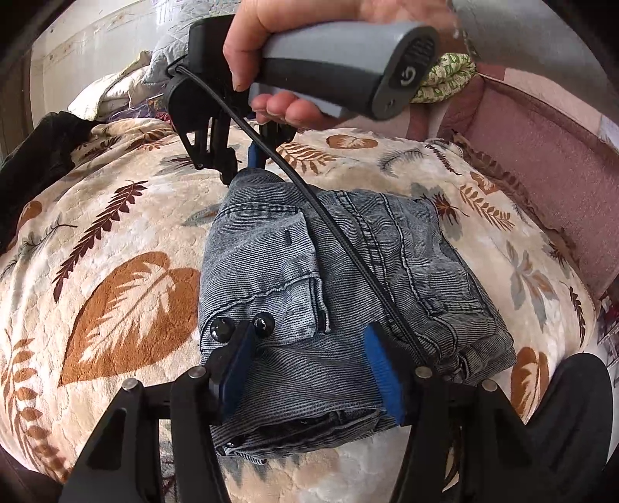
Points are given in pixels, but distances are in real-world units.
**Give me the direct distance from the spot at (490,287) to the spot at (489,259). Reply in plain English.**
The real-world distance between the spot at (490,287) and the spot at (489,259) is approximately 0.057 metres.

**Give me the direct distance from the spot at (221,142) to the spot at (290,363). Reply in plain English.**
The real-world distance between the spot at (221,142) and the spot at (290,363) is approximately 0.179 metres.

**Give me the direct distance from the spot at (475,234) to the spot at (238,195). Reply in plain English.**
The real-world distance between the spot at (475,234) and the spot at (238,195) is approximately 0.315 metres.

**The spot at (489,259): less than 0.1 metres from camera? Answer yes or no.**
No.

**Find the distance between the spot at (238,195) and the camera. Reply in plain English.**
Relative to the camera, the spot at (238,195) sits at a depth of 0.188 metres.

